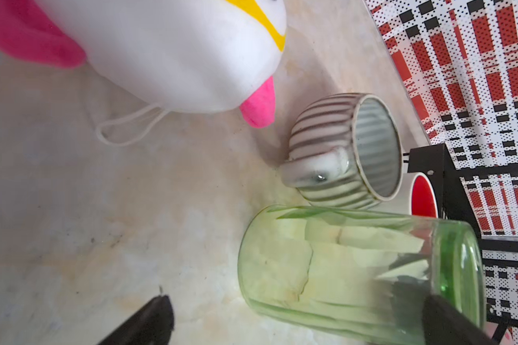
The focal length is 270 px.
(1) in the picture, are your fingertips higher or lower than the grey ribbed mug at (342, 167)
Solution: In the picture, the fingertips appear lower than the grey ribbed mug at (342, 167).
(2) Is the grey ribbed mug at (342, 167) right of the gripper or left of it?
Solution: Should be right.
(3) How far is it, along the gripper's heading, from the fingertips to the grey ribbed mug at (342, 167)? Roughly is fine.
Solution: Approx. 0.10 m.
